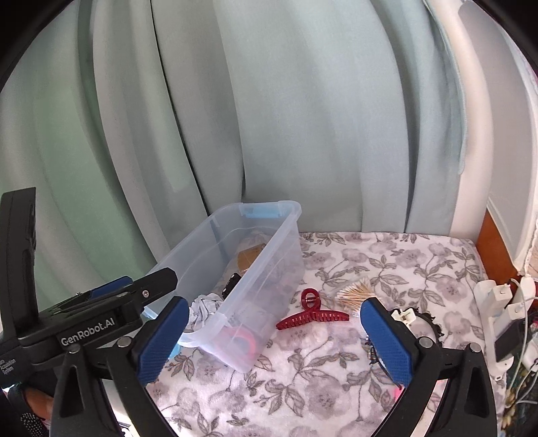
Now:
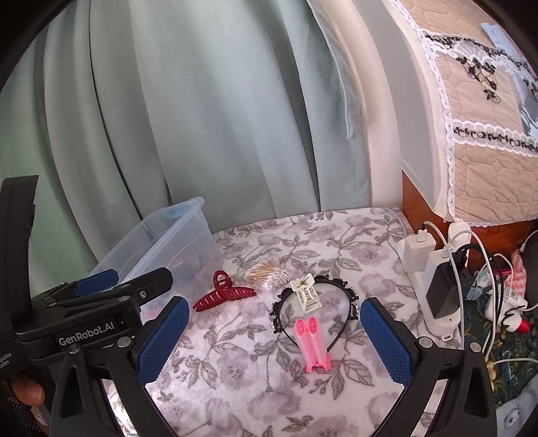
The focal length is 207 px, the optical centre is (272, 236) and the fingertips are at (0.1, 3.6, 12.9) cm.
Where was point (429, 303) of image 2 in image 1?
[495, 348]
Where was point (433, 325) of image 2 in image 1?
[493, 367]
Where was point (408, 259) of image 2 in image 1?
[489, 306]
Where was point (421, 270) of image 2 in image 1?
[494, 316]
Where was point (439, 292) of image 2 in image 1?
[508, 343]
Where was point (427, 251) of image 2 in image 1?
[505, 303]
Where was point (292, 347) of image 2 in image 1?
[385, 378]
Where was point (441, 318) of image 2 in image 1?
[500, 362]
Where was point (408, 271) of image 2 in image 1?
[482, 313]
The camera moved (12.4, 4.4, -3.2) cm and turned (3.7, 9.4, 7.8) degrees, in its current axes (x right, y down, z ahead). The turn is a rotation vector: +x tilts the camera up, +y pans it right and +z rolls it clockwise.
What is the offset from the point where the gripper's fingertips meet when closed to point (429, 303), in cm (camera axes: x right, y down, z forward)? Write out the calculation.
Same point in image 1: (495, 348)
Lens distortion: too large to triangulate
Estimated depth ~ 19.9 cm
Right of the camera ~ 20.1 cm
Down from the camera ~ 8.5 cm
Offset = (right, down, depth) - fingertips = (20.1, 8.5, 19.9) - (0.1, 3.6, 12.9) = (20.0, 4.9, 7.0) cm
Between the fingers? no
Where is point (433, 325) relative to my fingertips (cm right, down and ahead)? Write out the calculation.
Same point in image 1: (493, 367)
Lens distortion: too large to triangulate
Estimated depth ~ 18.6 cm
Right of the camera ~ 20.7 cm
Down from the camera ~ 11.4 cm
Offset = (right, down, depth) - fingertips = (20.7, 11.4, 18.6) - (0.1, 3.6, 12.9) = (20.6, 7.8, 5.7) cm
Between the fingers? no
